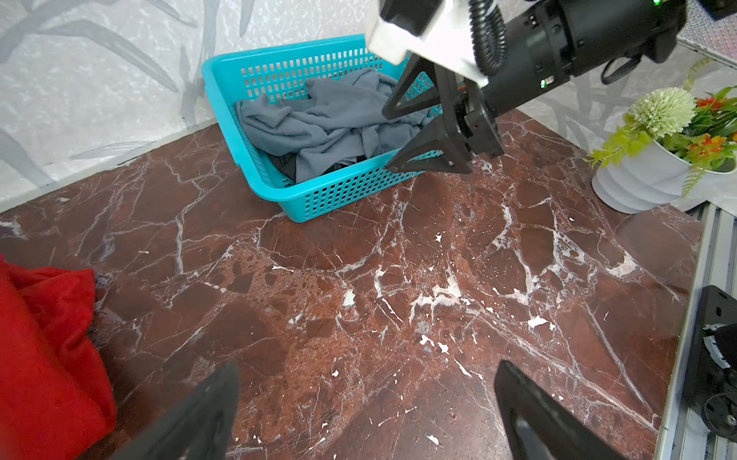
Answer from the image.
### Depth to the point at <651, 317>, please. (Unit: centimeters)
35.6cm

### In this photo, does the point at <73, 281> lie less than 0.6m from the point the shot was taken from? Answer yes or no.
yes

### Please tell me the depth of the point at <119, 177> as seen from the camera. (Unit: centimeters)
36.8cm

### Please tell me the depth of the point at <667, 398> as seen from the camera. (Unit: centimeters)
30.4cm

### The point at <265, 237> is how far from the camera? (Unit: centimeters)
34.8cm

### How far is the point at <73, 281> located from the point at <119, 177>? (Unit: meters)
0.163m

